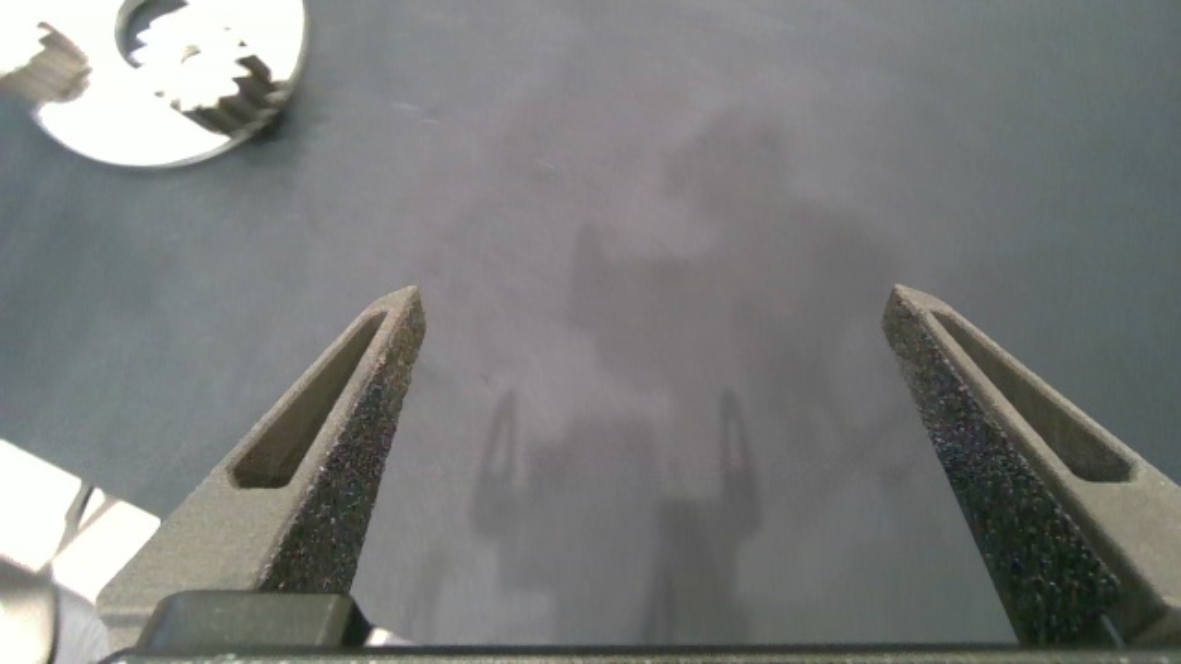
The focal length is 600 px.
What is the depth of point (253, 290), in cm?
29.4
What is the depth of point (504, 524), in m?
0.28
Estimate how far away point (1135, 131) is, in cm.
30.0
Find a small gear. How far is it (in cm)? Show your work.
Position in the image: (203, 71)
Opposite edges: (173, 108), (241, 40)
Size in the image = √((241 − 173)² + (108 − 40)²) = 96 px
Actual size ≈ 4.3 cm
Depth = focal length × actual size / size in the image = 600 × 4.3 / 96 = 26.9 cm
